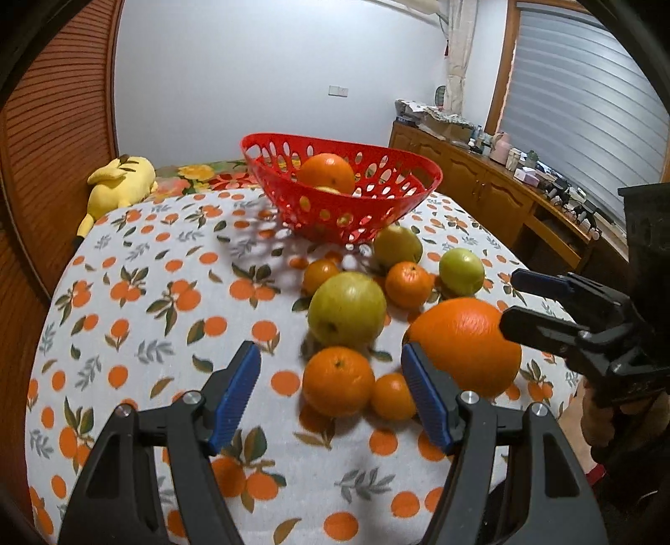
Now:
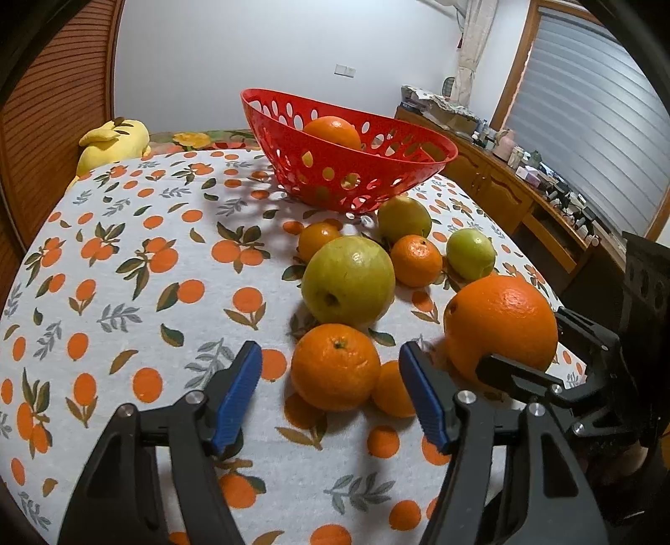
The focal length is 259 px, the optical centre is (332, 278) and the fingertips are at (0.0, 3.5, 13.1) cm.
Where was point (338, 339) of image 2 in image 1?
[337, 359]
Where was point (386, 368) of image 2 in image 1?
[381, 381]
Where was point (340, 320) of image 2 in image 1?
[340, 343]
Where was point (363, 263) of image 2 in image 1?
[354, 298]
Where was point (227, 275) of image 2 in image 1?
[245, 310]
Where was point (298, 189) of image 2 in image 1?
[301, 226]
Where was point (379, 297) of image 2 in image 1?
[369, 324]
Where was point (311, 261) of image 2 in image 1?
[313, 297]
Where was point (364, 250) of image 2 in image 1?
[355, 286]
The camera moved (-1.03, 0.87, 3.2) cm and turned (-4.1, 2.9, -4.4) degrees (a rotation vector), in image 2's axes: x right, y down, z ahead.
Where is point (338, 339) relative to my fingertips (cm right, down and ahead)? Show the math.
Match in image 1: (337, 359)
Lens distortion: small
With the camera's turn undone = (337, 359) rotated by (4.1, -2.9, 4.4) degrees = (319, 339)
Disparity in x = 319 − 338 = -19 px
Pixels from centre = 319 − 332 = -13 px
Depth = (focal length × move right − pixels from centre × move ahead) / disparity = (259 × (-1.03) − (-13) × 3.2) / (-19) = (-266.77 − (-41.6)) / (-19) = -225.17 / (-19) = 11.9 cm
Right of the camera = (x − centre x) × depth / focal length = (338 − 332) × 11.9 / 259 = 0.3 cm
Down from the camera = (y − centre y) × depth / focal length = (339 − 278) × 11.9 / 259 = 2.8 cm
Offset = (right, down, depth) − fingertips = (0.3, 2.8, 11.9) − (0.0, 3.5, 13.1) = (0.3, -0.7, -1.2) cm
Between the fingers? yes
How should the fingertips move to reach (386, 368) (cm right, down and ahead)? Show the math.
Match in image 1: (381, 381)
Lens distortion: small
With the camera's turn undone = (381, 381) rotated by (4.1, -2.9, 4.4) degrees = (359, 362)
Disparity in x = 359 − 386 = -27 px
Pixels from centre = 359 − 332 = 27 px
Depth = (focal length × move right − pixels from centre × move ahead) / disparity = (259 × (-1.03) − 27 × 3.2) / (-27) = (-266.77 − 86.4) / (-27) = -353.17 / (-27) = 13.1 cm
Right of the camera ≈ 2.9 cm
Down from the camera ≈ 4.8 cm
Offset = (right, down, depth) − fingertips = (2.9, 4.8, 13.1) − (0.0, 3.5, 13.1) = (2.9, 1.3, 0.0) cm
Between the fingers? maybe
